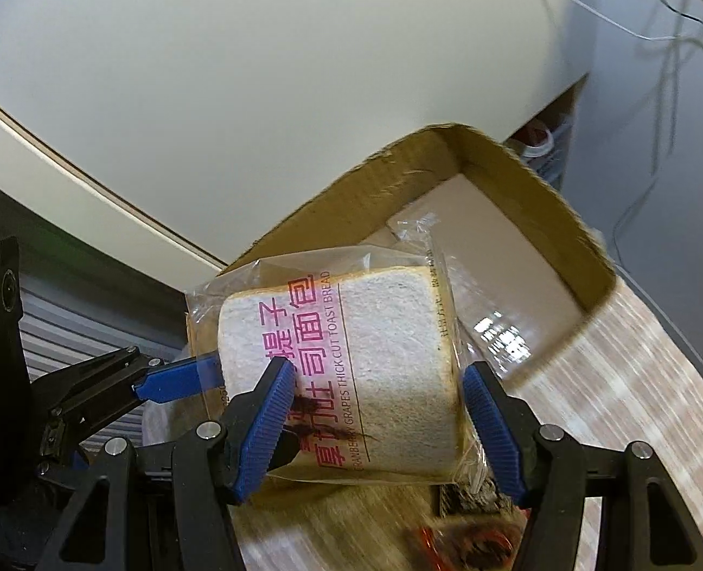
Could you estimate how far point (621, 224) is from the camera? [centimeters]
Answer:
~57.0 cm
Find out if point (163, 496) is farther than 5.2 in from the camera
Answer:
Nope
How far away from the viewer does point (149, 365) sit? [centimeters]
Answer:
~14.5 cm
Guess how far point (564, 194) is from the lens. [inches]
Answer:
~27.9 in
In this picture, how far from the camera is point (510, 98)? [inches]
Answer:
~13.6 in
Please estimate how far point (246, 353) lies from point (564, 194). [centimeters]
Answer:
~86.3 cm
